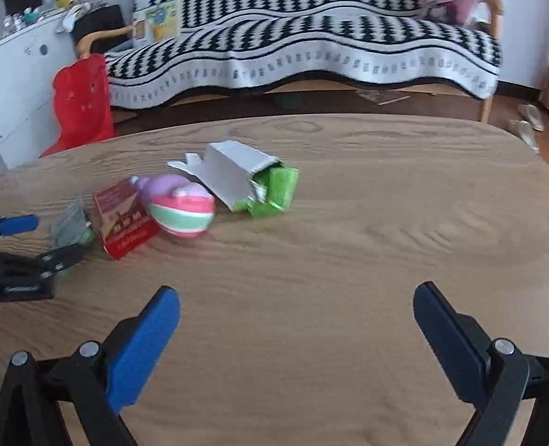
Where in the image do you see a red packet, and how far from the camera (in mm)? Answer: (125, 218), 238 mm
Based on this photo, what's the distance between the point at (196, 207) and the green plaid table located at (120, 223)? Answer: no green plaid table in view
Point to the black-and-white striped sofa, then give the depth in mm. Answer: (310, 42), 735 mm
